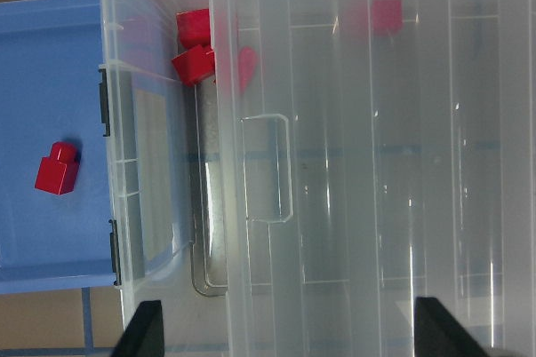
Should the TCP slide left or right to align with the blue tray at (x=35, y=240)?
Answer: Left
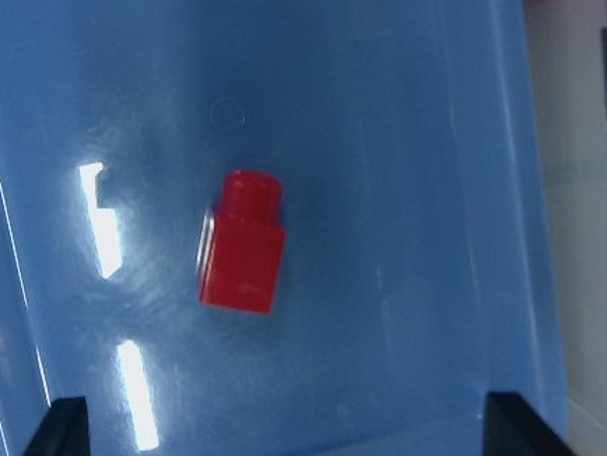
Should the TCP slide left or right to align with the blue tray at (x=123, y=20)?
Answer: Left
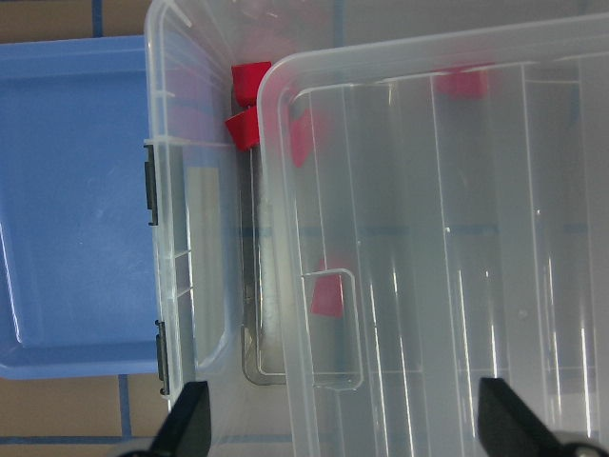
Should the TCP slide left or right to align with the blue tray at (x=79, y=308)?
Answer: Left
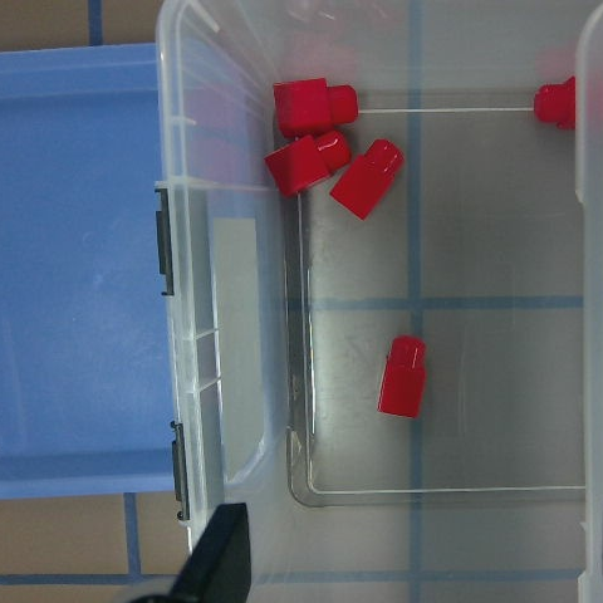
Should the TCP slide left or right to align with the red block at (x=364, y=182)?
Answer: Left
